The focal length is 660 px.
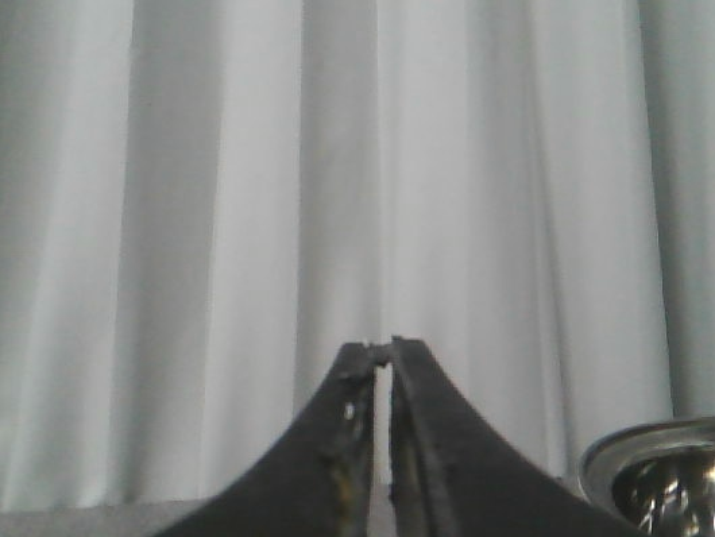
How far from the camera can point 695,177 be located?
2.441ft

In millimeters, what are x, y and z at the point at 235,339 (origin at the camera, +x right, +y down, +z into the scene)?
(-129, 74, 712)

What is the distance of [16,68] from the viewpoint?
2.290ft

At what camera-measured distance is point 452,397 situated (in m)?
0.092

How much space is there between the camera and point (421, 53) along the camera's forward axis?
69.9 cm

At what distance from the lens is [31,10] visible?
0.694 meters

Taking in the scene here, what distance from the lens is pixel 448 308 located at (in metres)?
0.716

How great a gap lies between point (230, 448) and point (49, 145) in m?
0.369

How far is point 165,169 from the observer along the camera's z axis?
2.294 ft

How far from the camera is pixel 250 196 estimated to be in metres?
0.708

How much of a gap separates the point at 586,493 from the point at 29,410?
1.881 feet

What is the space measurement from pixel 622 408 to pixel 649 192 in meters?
0.239

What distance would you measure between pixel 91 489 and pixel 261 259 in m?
0.295

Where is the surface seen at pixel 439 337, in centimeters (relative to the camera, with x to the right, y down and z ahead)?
(8.8, 7.5, 71.9)

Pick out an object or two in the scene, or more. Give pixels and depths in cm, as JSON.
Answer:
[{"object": "curtain", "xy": [217, 177], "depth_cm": 71.8}]
